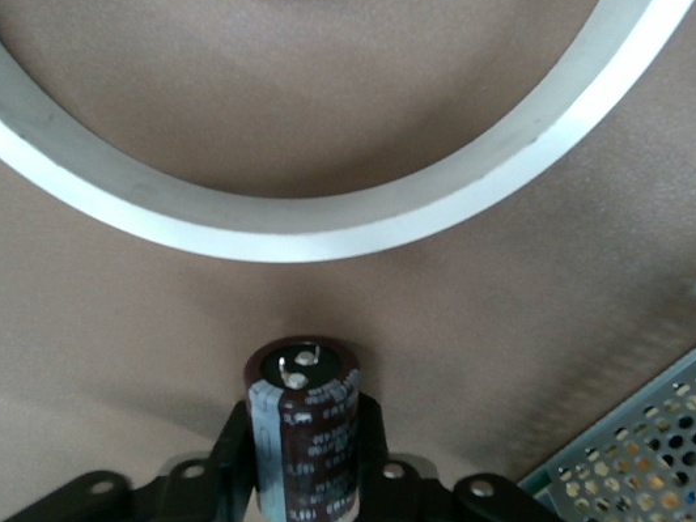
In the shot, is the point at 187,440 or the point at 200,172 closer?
the point at 200,172

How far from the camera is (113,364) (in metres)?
0.147

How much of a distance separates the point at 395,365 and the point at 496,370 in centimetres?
3.0

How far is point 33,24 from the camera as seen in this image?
0.111 metres

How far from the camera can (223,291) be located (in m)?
0.139

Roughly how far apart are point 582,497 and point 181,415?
123 mm

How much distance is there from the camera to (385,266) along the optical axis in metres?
0.137

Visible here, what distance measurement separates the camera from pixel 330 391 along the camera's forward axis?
12.8cm

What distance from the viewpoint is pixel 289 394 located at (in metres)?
0.126

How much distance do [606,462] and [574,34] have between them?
119mm

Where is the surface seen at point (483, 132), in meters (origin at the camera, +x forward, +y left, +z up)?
(0.123, -0.033, 0.031)

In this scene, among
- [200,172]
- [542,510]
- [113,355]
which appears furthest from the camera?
[113,355]

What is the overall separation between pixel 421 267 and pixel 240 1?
0.257ft

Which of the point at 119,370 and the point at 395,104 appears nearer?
the point at 395,104

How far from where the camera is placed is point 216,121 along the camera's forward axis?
0.121 meters

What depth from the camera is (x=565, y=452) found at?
161 millimetres

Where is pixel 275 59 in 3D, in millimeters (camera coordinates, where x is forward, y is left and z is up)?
(116, 17, 46)

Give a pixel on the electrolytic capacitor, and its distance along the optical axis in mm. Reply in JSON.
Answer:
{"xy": [304, 433], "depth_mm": 127}
